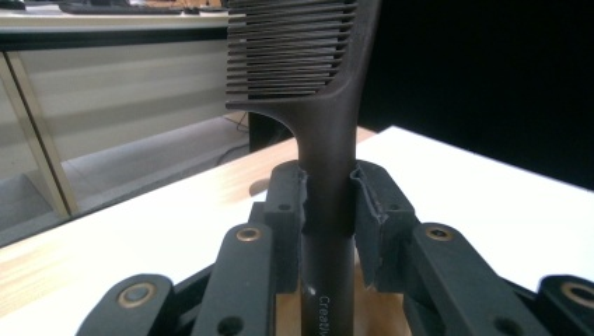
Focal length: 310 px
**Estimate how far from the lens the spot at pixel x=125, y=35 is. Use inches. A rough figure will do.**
Maybe 32 inches.

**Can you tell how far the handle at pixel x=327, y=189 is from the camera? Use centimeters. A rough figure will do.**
About 9 centimeters from the camera.

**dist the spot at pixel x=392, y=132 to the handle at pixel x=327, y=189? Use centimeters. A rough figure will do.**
Somewhere around 40 centimeters.

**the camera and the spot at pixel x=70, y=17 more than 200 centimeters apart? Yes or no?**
no

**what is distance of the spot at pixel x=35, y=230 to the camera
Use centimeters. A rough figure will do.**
113 centimeters from the camera.

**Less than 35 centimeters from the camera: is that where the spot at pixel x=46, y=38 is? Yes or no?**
no

